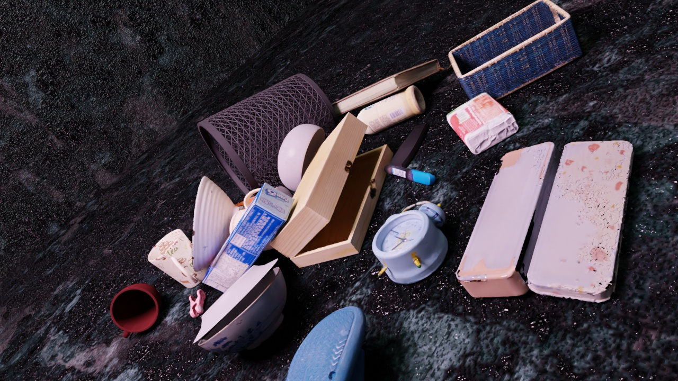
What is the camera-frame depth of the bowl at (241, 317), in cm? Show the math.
Edges: (194, 343), (286, 289)
Real span across the view: about 14.7 cm
Apparent span = sqrt((286 - 194)^2 + (343 - 289)^2) = 107 px
Focal length: about 490 px
Depth = focal length * real span / apparent span = 490 * 14.7 / 107 = 67.3 cm
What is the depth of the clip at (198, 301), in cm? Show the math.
Edges: (197, 289), (198, 316)
Real span across the view: about 4.7 cm
Apparent span = sqrt((198 - 197)^2 + (316 - 289)^2) = 27 px
Depth = focal length * real span / apparent span = 490 * 4.7 / 27 = 85.3 cm
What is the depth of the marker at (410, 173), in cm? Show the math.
Edges: (384, 168), (435, 181)
Real span across the view: about 8.3 cm
Apparent span = sqrt((435 - 384)^2 + (181 - 168)^2) = 53 px
Depth = focal length * real span / apparent span = 490 * 8.3 / 53 = 76.7 cm
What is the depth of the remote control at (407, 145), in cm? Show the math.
Edges: (425, 123), (397, 166)
Real span across the view: about 9.1 cm
Apparent span = sqrt((425 - 397)^2 + (166 - 123)^2) = 51 px
Depth = focal length * real span / apparent span = 490 * 9.1 / 51 = 87.4 cm
